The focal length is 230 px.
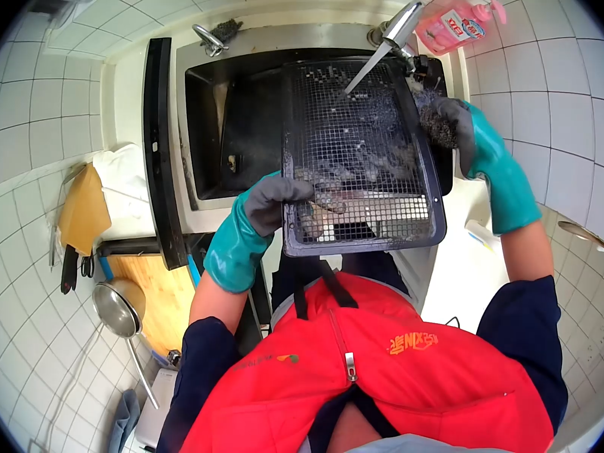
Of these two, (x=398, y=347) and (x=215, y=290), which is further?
(x=215, y=290)

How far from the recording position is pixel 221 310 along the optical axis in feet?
1.15

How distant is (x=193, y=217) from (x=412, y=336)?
0.54 meters

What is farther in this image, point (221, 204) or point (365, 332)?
point (221, 204)

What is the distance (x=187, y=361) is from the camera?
254mm

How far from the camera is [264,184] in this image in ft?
1.19

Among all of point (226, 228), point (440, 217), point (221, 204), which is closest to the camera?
point (440, 217)

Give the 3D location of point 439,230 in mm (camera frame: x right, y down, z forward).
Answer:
(219, 4, 324)

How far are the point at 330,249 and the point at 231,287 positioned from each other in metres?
0.17

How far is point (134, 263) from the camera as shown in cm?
53.5

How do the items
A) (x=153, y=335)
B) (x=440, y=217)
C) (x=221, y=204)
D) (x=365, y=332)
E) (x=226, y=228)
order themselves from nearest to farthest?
(x=365, y=332), (x=440, y=217), (x=226, y=228), (x=221, y=204), (x=153, y=335)

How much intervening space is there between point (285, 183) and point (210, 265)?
0.614 feet

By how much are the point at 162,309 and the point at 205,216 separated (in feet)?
1.17

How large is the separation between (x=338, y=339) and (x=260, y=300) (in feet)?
3.28

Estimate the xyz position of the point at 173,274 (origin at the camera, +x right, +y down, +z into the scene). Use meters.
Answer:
(-0.346, 0.128, 0.549)

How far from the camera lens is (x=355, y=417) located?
15.9 cm

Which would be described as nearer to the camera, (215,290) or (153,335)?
(215,290)

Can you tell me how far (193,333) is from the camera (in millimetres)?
316

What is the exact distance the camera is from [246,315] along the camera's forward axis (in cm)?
108.8

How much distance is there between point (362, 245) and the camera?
1.118 feet

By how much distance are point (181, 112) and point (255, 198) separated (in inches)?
12.85

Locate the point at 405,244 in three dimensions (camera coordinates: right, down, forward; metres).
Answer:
(0.159, 0.027, 0.332)

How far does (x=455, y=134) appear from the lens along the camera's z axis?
295 millimetres
